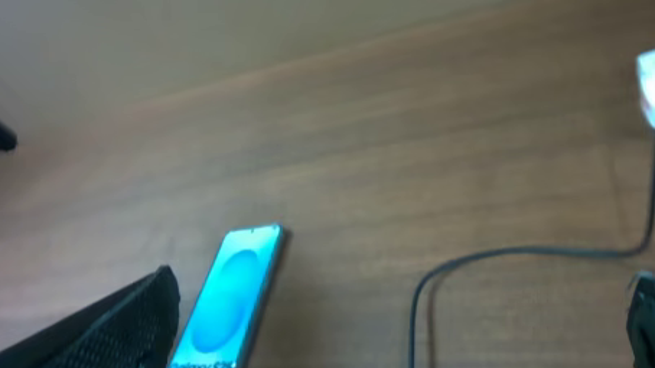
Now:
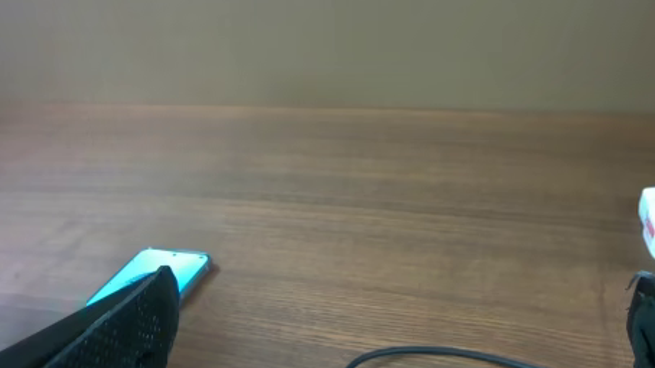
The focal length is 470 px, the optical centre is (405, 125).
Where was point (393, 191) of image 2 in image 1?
[414, 120]
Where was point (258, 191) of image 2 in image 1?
[299, 153]
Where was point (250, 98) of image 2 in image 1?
[259, 62]
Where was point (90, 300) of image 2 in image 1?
[204, 287]
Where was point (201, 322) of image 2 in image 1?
[295, 280]
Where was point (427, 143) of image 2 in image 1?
[433, 61]
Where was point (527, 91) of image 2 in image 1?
out of view
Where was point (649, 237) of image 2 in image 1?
[646, 109]
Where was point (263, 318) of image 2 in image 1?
[341, 264]
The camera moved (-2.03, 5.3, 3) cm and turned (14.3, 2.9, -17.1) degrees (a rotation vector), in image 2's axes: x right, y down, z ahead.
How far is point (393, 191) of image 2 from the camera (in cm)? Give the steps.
In image 1: (414, 120)
Lens distortion: small
Corrected for the turn = (414, 120) rotated by (-14.3, -2.9, 17.1) degrees = (374, 237)
Disparity in y = 237 - 191 = 46 px
Pixels from centre = 237 - 125 = 112 px
Depth = (focal length * move down - pixels from centre * move ahead) / disparity = (470 * 5.3 - 112 * 3) / 46 = (2491 - 336) / 46 = 2155 / 46 = 46.8 cm
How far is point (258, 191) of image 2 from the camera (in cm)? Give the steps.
In image 1: (299, 153)
Lens distortion: small
Corrected for the turn = (299, 153) rotated by (-14.3, -2.9, 17.1) degrees = (248, 236)
Disparity in y = 236 - 191 = 45 px
Pixels from centre = 236 - 125 = 111 px
Depth = (focal length * move down - pixels from centre * move ahead) / disparity = (470 * 5.3 - 111 * 3) / 45 = (2491 - 333) / 45 = 2158 / 45 = 48.0 cm
